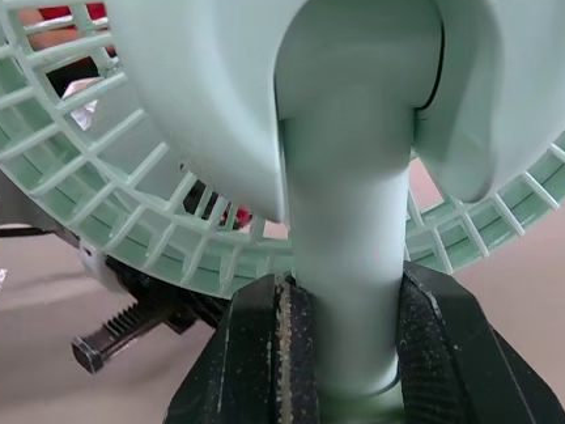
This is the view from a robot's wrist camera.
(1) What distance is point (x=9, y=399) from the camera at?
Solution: 0.232 metres
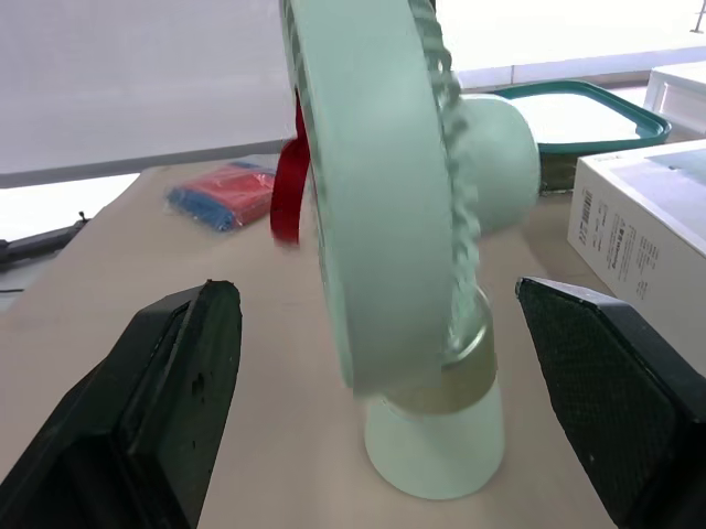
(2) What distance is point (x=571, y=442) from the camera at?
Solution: 0.081 metres
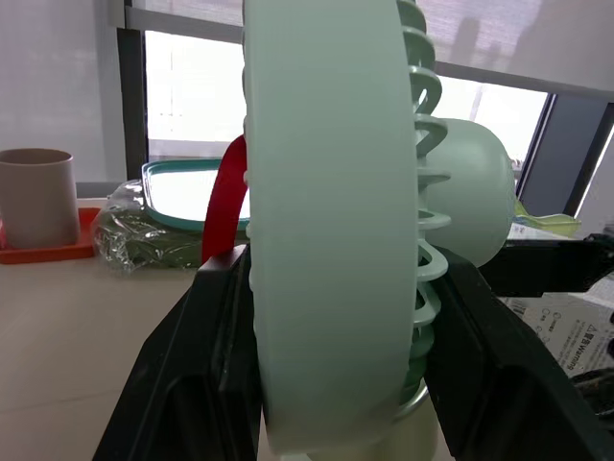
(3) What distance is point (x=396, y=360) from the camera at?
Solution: 0.061 metres
